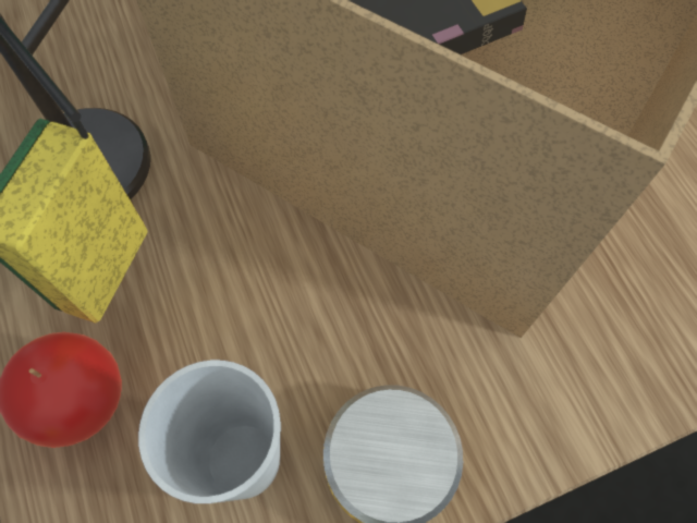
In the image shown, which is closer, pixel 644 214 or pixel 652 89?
pixel 644 214

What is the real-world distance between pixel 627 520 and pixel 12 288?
106.1cm

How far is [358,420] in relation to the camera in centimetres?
38.7

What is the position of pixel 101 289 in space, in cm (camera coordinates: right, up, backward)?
(-15.3, -1.7, -39.1)

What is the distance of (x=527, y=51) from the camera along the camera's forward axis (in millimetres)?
555

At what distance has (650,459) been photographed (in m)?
1.141

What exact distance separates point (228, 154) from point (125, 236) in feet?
0.388

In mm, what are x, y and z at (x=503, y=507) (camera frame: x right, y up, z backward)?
(98, -156, -400)

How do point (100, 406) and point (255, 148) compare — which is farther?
point (255, 148)

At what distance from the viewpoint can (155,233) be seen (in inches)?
18.87

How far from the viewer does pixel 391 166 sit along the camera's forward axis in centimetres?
36.4

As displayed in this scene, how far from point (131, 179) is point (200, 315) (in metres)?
0.122

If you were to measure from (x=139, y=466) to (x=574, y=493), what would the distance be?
928mm

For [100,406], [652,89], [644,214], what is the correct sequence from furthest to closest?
[652,89]
[644,214]
[100,406]

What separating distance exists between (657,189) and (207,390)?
38.0cm

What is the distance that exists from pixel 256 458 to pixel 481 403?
15.4cm

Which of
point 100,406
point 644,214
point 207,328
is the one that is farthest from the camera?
point 644,214

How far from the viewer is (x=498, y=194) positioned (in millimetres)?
327

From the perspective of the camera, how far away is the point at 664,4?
581mm

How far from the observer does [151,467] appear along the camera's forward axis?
0.300m

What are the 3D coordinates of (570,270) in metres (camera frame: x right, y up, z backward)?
(0.121, -0.005, -0.345)

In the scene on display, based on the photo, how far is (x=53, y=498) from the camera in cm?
40.0

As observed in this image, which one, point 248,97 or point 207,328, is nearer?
point 248,97
